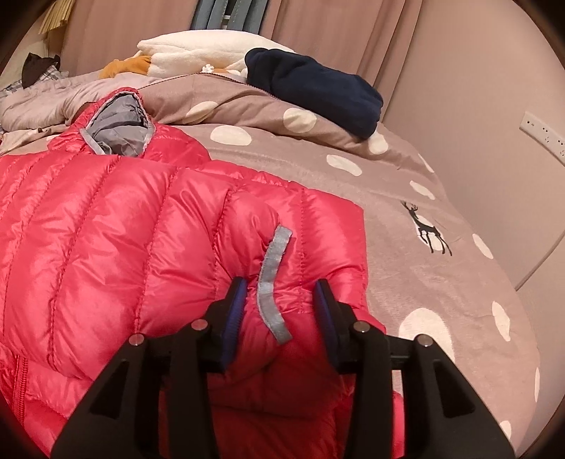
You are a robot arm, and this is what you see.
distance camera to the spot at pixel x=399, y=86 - 90.5 cm
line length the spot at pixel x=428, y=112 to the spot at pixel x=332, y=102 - 79.7 cm
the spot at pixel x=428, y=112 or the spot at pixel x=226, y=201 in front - the spot at pixel x=226, y=201
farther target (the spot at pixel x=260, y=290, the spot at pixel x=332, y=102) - the spot at pixel x=332, y=102
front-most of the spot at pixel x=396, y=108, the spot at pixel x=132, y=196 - the spot at pixel x=132, y=196
